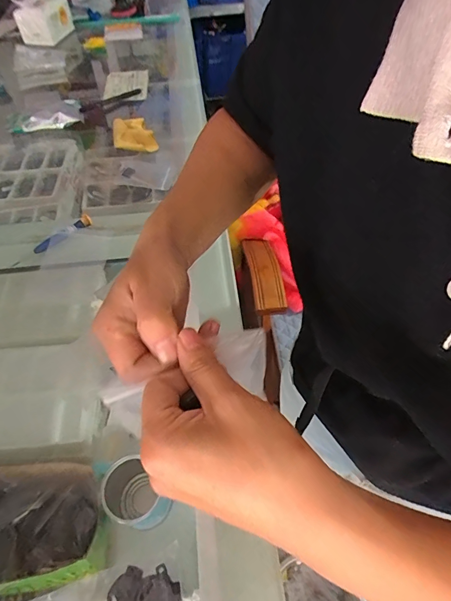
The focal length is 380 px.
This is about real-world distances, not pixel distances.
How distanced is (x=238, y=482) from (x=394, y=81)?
0.616ft

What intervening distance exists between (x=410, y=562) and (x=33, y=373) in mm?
643

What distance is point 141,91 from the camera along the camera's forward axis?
793mm

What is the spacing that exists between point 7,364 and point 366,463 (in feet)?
1.932

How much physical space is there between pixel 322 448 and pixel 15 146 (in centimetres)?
81.6

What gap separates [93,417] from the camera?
0.605m

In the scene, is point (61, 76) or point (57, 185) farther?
point (61, 76)

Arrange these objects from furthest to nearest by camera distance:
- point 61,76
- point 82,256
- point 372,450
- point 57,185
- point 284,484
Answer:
point 61,76 → point 57,185 → point 82,256 → point 372,450 → point 284,484

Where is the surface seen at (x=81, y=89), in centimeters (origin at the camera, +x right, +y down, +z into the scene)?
(-60.2, -88.3, 157.8)

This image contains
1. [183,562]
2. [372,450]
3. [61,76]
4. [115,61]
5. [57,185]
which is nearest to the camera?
[372,450]

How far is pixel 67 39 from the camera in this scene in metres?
1.009

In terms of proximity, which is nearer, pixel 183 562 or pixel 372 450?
pixel 372 450

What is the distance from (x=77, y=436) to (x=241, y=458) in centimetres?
51.5

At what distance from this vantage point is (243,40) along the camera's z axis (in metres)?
1.851

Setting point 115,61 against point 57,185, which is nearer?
point 57,185

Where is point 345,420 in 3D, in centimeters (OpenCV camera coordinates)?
(11.1, 11.0, 34.7)

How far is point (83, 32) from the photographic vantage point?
1.077m

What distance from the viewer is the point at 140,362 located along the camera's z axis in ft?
0.685

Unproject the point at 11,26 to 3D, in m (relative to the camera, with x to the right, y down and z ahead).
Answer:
(-0.574, -0.736, 1.014)

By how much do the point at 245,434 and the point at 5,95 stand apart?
1007 millimetres

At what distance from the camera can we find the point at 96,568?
0.481 metres

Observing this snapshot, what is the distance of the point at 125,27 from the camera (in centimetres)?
104.8

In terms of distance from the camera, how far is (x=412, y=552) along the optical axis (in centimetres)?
13.9
